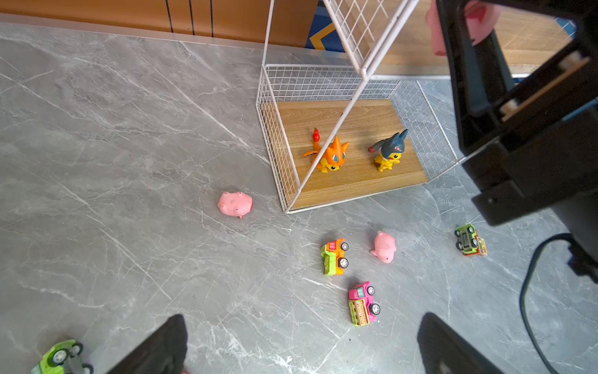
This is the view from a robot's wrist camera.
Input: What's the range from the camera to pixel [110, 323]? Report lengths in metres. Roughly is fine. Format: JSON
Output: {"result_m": 0.26}
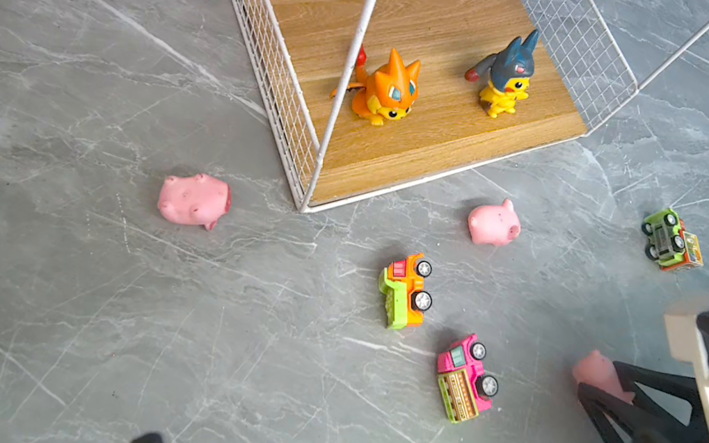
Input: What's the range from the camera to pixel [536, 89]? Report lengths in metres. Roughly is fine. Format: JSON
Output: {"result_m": 0.44}
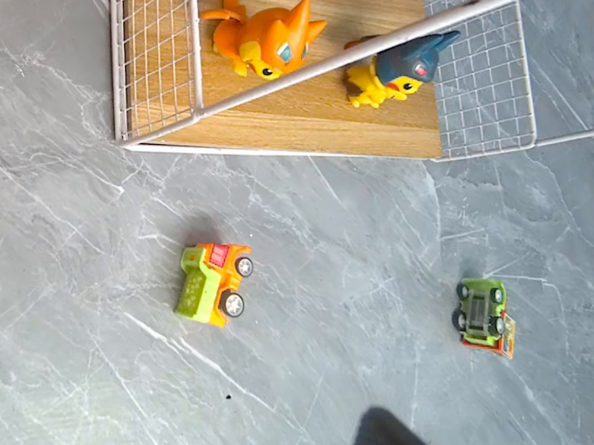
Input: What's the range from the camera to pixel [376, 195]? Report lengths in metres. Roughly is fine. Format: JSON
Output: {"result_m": 0.46}
